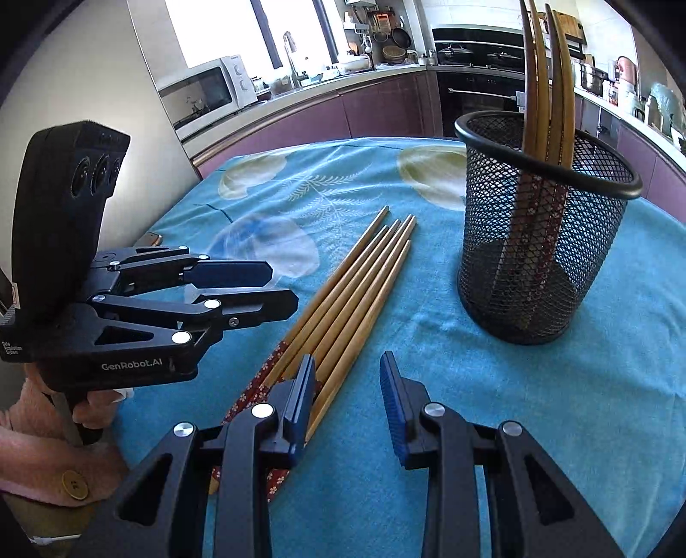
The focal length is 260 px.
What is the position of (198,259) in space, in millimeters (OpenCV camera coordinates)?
(-95, -24, 152)

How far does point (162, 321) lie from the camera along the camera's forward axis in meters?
0.093

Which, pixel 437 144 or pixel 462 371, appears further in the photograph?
pixel 437 144

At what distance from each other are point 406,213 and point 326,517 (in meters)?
0.215

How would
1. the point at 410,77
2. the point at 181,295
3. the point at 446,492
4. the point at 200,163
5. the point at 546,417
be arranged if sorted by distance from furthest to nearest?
the point at 410,77 > the point at 200,163 > the point at 181,295 > the point at 546,417 > the point at 446,492

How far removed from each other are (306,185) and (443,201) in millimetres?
150

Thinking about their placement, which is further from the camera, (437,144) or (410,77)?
(410,77)

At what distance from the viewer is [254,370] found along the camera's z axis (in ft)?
0.479

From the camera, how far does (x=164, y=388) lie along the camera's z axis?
0.149 metres

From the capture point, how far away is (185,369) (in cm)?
8.2

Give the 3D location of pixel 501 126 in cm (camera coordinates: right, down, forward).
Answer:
(8.2, -9.0, 9.9)

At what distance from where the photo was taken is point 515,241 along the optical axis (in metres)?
0.086

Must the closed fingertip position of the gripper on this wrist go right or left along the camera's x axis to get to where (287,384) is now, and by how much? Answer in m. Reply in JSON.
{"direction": "left", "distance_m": 0.023}

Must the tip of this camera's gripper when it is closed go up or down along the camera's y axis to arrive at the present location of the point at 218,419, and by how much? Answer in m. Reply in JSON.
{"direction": "down", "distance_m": 0.034}

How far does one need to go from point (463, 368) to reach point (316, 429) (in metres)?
0.078

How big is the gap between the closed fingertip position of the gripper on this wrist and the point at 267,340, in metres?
0.058

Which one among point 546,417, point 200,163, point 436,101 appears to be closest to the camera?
point 546,417

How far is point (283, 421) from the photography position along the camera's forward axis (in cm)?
7.7

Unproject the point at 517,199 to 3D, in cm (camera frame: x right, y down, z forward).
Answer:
(6.1, -3.4, 7.3)

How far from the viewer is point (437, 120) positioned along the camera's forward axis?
182.3cm

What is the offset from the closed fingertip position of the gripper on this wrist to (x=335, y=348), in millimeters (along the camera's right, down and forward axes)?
(-6, -9, 8)

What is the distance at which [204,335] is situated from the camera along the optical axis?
0.096 m

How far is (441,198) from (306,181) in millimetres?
151

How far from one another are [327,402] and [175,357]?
0.075 meters

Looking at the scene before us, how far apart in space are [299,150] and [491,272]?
0.340 meters

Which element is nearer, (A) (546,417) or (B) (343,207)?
(A) (546,417)

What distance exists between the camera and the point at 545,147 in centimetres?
8.5
